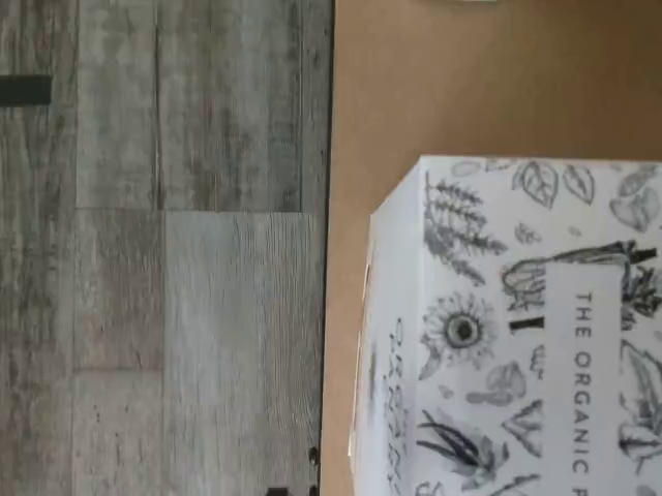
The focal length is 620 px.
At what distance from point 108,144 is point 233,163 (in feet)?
0.247

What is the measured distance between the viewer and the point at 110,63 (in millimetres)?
377

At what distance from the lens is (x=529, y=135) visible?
0.308 m

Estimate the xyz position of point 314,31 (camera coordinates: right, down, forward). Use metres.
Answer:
(-0.015, -0.138, 0.380)

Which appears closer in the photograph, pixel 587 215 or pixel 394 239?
pixel 587 215

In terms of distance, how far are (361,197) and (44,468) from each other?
252mm

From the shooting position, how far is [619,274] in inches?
4.82

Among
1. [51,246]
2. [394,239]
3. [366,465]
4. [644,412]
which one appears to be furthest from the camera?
[51,246]

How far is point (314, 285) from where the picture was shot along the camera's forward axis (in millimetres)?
381

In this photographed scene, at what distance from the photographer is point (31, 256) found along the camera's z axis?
375 millimetres

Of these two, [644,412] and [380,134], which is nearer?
[644,412]

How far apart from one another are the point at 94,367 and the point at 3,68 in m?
0.187

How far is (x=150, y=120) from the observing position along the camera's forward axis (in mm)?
377

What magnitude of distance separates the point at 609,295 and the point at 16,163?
35.9 cm

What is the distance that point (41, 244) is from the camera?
14.78 inches

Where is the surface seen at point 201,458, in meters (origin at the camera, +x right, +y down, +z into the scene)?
(-0.083, 0.120, 0.377)

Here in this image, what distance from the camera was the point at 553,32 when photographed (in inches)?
12.15

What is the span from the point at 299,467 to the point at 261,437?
0.030 meters

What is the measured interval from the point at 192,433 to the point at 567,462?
296 millimetres

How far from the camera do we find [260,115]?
379 millimetres

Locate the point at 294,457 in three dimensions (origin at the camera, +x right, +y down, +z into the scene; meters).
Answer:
(-0.028, 0.120, 0.379)

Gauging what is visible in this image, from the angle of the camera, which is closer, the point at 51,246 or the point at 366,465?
the point at 366,465

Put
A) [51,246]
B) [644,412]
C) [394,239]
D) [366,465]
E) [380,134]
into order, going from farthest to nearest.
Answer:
[51,246] → [380,134] → [366,465] → [394,239] → [644,412]
